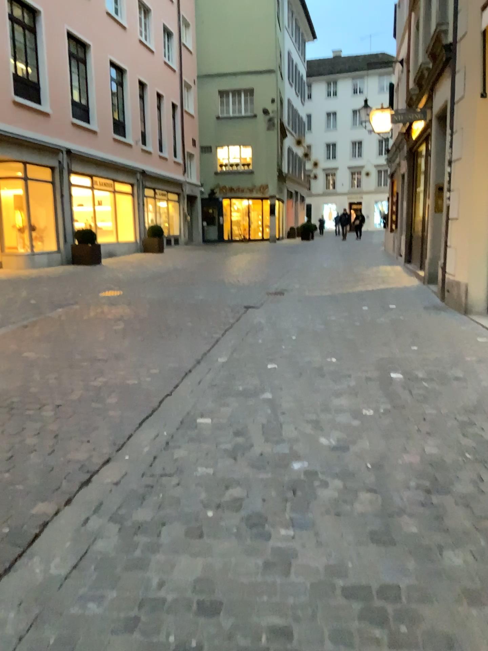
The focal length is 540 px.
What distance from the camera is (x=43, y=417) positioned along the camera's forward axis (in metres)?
3.42

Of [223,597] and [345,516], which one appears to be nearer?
[223,597]

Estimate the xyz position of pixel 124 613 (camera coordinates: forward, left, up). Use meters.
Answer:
(1.75, 0.38, -0.95)

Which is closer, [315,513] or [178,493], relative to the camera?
[315,513]

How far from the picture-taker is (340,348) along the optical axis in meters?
4.71

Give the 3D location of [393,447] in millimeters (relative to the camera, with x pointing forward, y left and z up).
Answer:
(2910, -812, -694)

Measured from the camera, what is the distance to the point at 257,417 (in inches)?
134

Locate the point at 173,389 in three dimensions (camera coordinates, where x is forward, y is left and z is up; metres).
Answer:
(3.96, 0.51, -0.52)

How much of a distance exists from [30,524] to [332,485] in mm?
1342

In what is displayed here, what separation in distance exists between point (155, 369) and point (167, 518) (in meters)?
2.14

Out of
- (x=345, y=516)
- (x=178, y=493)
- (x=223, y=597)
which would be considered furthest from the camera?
(x=178, y=493)

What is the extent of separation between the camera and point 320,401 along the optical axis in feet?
11.9

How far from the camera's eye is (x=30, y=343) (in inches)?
187

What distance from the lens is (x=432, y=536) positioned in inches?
82.6

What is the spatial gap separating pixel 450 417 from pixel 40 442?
2.42 metres

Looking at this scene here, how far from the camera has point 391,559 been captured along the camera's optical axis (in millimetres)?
1965

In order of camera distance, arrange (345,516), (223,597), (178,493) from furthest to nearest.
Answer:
1. (178,493)
2. (345,516)
3. (223,597)

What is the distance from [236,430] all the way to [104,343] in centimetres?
206

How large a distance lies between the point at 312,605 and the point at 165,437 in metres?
1.57

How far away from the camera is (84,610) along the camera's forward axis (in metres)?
1.77

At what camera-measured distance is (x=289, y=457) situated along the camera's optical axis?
282 cm

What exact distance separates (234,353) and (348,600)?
9.95 feet
